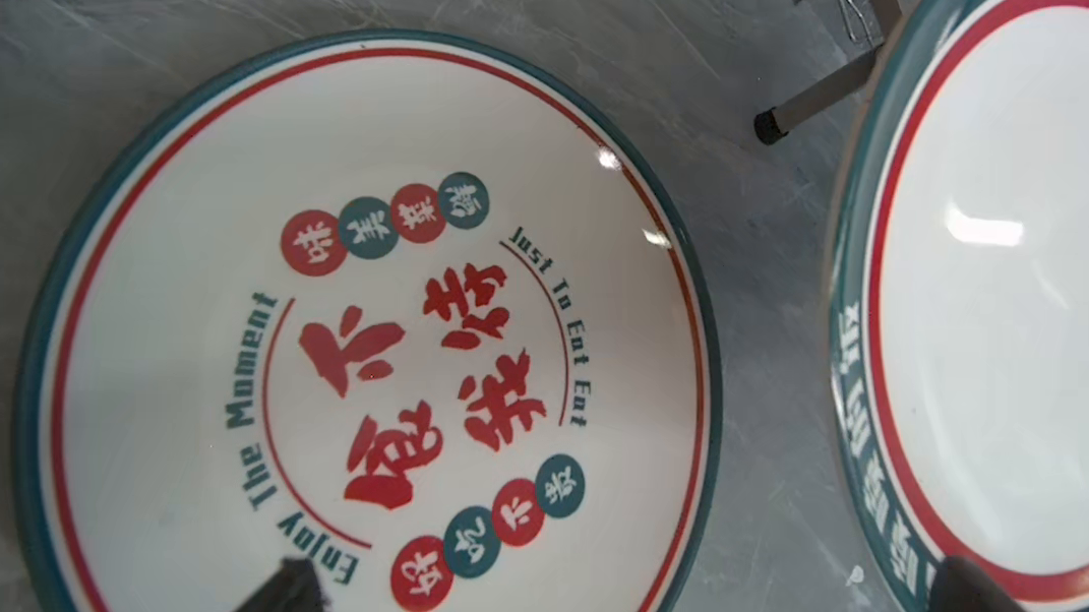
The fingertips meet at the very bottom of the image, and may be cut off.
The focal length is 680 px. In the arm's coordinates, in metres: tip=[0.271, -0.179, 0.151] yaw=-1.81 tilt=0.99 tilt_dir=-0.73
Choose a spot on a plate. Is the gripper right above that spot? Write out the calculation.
Plate: pixel (373, 335)
Where the gripper would land: (376, 540)
Gap right in the image: about -0.007 m
Gap up in the image: about 0.052 m
Image right, in the arm's axes = (cos(yaw), sin(yaw)) = (cos(-1.81), sin(-1.81)) = (-0.237, -0.972)
Image up, in the arm's axes = (-sin(yaw), cos(yaw)) = (0.972, -0.237)
Move = gap right * image right + gap up * image up = -0.007 * (-0.237, -0.972) + 0.052 * (0.972, -0.237) = (0.052, -0.006) m
Target = tip + move = (0.271, -0.179) + (0.052, -0.006) = (0.323, -0.185) m
Distance to move = sqrt(0.052^2 + (-0.006)^2) = 0.052 m
Lined up (within 0.02 m)? 0.052 >= 0.02, so no
